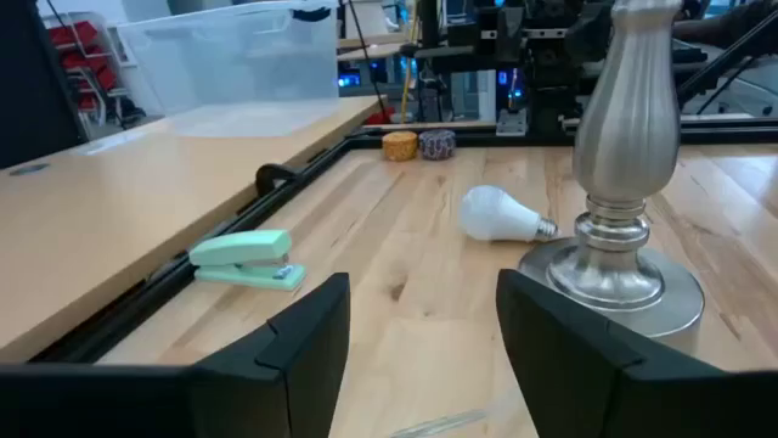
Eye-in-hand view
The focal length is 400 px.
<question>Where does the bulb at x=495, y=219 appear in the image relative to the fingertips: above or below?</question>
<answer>Above.</answer>
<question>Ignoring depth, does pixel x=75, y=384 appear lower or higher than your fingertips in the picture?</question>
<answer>Lower.</answer>
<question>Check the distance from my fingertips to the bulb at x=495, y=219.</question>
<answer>About 0.293 m.</answer>
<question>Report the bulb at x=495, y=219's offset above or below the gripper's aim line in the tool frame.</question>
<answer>Down 0.074 m.</answer>
